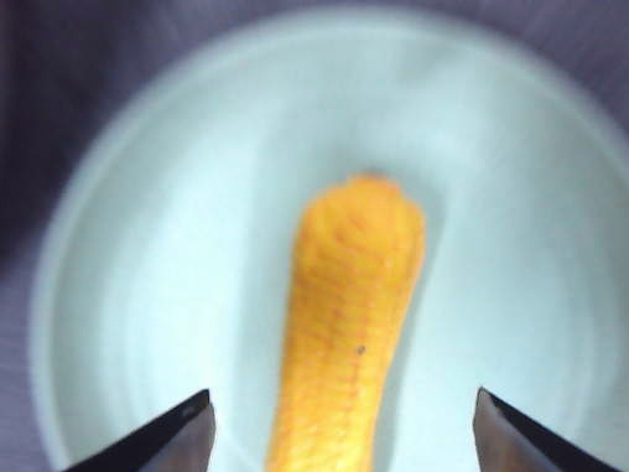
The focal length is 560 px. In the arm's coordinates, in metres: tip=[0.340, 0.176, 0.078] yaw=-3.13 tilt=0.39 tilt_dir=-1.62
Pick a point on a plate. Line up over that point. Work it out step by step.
Plate: at (552, 296)
Going straight down, the gripper lands at: (343, 389)
Error right in the picture ≈ 0.073 m
Error up in the picture ≈ 0.028 m
Picture right, in the arm's axes = (cos(yaw), sin(yaw)) = (cos(-3.13), sin(-3.13)) = (-1.000, -0.012)
Picture up, in the arm's axes = (-sin(yaw), cos(yaw)) = (0.012, -1.000)
Move = error right * picture right + error up * picture up = 0.073 * (-1.000, -0.012) + 0.028 * (0.012, -1.000) = (-0.073, -0.029) m
Goal = tip + move = (0.340, 0.176) + (-0.073, -0.029) = (0.267, 0.147) m
Distance to move = sqrt((-0.073)^2 + (-0.029)^2) = 0.079 m
Already lined up (within 0.02 m)? 0.079 >= 0.02, so no
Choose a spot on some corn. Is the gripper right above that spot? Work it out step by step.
Corn: at (359, 242)
Going straight down, the gripper lands at: (343, 389)
Error right in the picture ≈ 0.004 m
Error up in the picture ≈ 0.042 m
Picture right, in the arm's axes = (cos(yaw), sin(yaw)) = (cos(-3.13), sin(-3.13)) = (-1.000, -0.012)
Picture up, in the arm's axes = (-sin(yaw), cos(yaw)) = (0.012, -1.000)
Move = error right * picture right + error up * picture up = 0.004 * (-1.000, -0.012) + 0.042 * (0.012, -1.000) = (-0.003, -0.042) m
Goal = tip + move = (0.340, 0.176) + (-0.003, -0.042) = (0.337, 0.134) m
Distance to move = sqrt((-0.003)^2 + (-0.042)^2) = 0.042 m
Lined up (within 0.02 m)? 0.042 >= 0.02, so no
